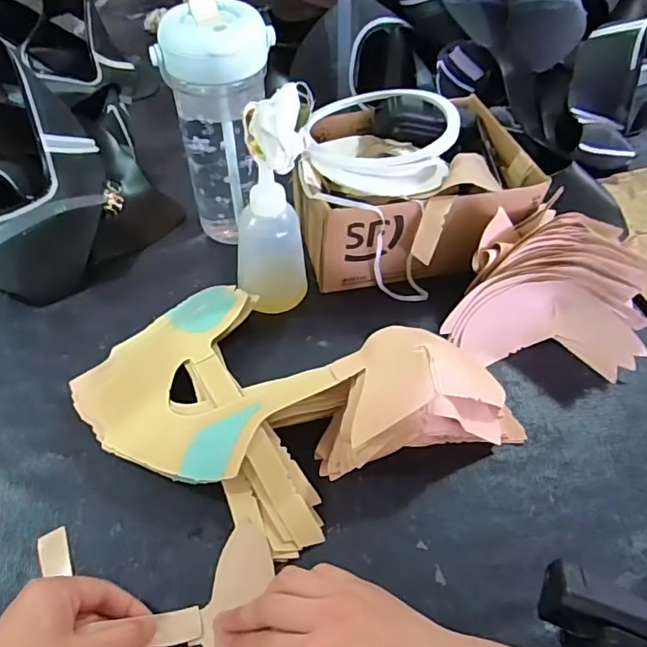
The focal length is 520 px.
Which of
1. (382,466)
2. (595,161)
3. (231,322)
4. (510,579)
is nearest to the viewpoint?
(510,579)

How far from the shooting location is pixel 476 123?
0.528 metres

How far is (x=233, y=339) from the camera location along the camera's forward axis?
473mm

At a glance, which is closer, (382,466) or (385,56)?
(382,466)

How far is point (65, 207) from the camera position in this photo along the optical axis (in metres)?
0.505

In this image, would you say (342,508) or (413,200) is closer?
(342,508)

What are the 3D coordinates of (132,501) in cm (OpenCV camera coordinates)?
(-14.2, 13.2, 37.2)

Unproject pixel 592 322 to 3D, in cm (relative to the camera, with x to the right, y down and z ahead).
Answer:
(23.5, -0.1, 46.6)

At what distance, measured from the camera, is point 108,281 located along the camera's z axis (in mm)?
517

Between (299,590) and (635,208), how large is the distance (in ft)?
1.778

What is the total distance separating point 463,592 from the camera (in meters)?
0.345

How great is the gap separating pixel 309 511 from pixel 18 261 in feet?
1.183

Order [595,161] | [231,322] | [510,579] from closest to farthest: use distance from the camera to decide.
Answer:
[510,579]
[231,322]
[595,161]

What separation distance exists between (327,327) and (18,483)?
0.932 feet

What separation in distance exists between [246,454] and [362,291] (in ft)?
0.724

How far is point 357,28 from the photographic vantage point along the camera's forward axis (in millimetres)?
621

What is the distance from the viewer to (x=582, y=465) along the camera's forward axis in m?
0.407

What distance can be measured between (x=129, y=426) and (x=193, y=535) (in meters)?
0.095

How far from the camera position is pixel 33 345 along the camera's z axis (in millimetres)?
462

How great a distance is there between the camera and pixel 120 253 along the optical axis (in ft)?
1.748

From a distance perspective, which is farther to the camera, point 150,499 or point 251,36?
point 251,36

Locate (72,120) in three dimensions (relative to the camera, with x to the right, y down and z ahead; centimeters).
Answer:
(-27.7, -22.3, 55.8)

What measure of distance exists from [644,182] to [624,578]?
1.551 ft
